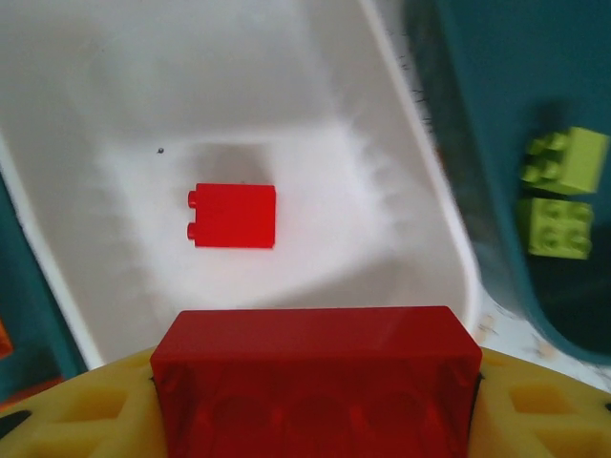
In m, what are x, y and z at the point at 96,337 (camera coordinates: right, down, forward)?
(-0.088, 0.045, 0.153)

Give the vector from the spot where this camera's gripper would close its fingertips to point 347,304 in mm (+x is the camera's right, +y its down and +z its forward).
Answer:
(21, 10, 124)

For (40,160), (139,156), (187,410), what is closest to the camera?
(187,410)

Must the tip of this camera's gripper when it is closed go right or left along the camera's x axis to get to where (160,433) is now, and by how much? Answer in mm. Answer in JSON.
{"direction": "left", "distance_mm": 30}

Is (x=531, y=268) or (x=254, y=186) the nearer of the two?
(x=254, y=186)

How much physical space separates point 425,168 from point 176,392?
12.8 cm

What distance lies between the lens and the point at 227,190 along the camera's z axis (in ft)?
0.60

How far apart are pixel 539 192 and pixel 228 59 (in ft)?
0.66

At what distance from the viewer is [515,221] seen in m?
0.22

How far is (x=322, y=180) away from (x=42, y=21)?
178 mm

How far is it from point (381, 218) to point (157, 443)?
167 mm

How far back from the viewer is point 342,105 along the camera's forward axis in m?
0.21

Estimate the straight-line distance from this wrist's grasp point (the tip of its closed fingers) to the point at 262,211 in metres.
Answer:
0.10

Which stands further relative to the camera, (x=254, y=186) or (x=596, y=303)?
(x=596, y=303)

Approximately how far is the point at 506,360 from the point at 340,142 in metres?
0.16

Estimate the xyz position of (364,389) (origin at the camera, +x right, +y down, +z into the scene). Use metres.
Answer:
(0.010, 0.030, 0.070)

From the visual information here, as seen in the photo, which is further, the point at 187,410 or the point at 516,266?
the point at 516,266

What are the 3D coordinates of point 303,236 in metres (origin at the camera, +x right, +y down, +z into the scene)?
(-0.003, 0.004, 0.216)

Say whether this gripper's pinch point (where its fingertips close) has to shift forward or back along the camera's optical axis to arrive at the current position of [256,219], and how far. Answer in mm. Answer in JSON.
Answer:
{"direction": "forward", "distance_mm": 89}

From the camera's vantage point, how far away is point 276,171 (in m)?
0.21

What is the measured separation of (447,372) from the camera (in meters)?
0.07

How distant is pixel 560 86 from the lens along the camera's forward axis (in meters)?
0.23

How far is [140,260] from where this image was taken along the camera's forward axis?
0.664 feet

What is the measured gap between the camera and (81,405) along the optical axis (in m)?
0.07

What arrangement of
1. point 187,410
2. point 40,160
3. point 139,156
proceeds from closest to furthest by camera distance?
1. point 187,410
2. point 40,160
3. point 139,156

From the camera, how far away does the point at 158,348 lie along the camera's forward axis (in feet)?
0.24
